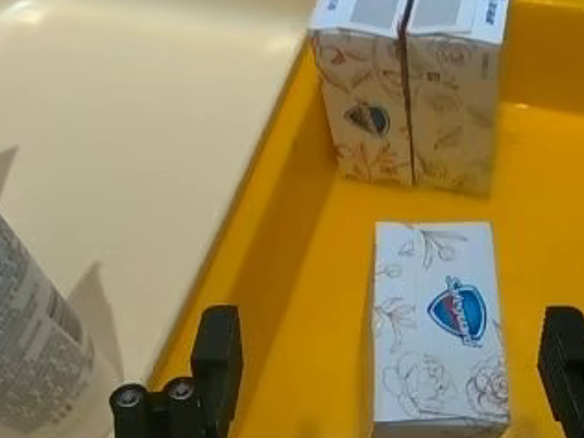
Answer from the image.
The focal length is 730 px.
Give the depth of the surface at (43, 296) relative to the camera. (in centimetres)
25.5
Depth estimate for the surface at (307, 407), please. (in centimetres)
30.1
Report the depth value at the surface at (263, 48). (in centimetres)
41.1
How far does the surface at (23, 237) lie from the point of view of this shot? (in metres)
0.365
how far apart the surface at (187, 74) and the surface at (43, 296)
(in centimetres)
19.0
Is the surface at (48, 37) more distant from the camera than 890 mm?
no
